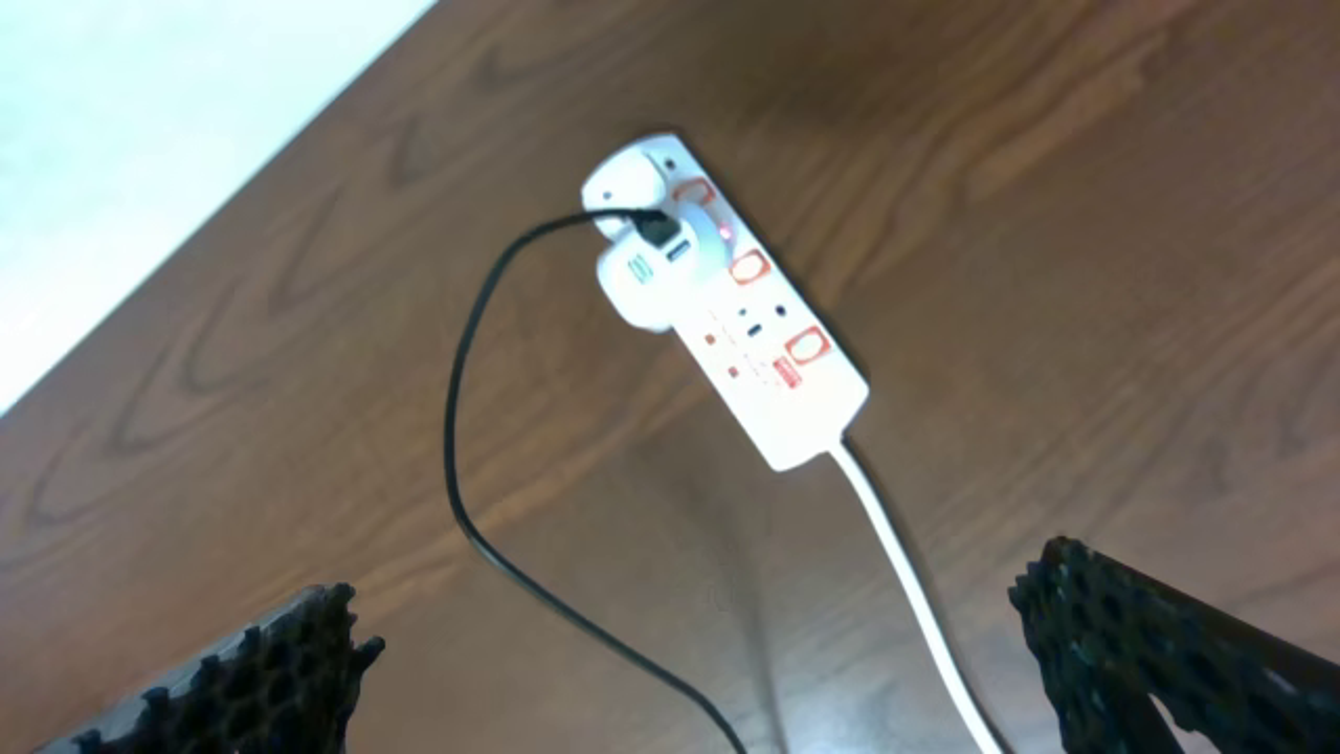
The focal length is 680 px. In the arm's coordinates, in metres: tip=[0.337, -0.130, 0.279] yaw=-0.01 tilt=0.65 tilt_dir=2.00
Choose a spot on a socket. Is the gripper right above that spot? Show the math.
Socket: at (731, 317)
Going straight down, the gripper lands at: (831, 514)
Gap right in the picture ≈ -0.047 m
Gap up in the picture ≈ 0.105 m
Picture right, in the arm's axes = (cos(yaw), sin(yaw)) = (cos(-0.01), sin(-0.01)) = (1.000, -0.010)
Picture up, in the arm's axes = (-sin(yaw), cos(yaw)) = (0.010, 1.000)
Move = gap right × picture right + gap up × picture up = -0.047 × (1.000, -0.010) + 0.105 × (0.010, 1.000) = (-0.046, 0.105) m
New position = tip + move = (0.337, -0.130) + (-0.046, 0.105) = (0.291, -0.025) m
Length of the move = √((-0.046)² + 0.105²) = 0.115 m
Lined up (within 0.02 m)? 0.115 ≥ 0.02, so no
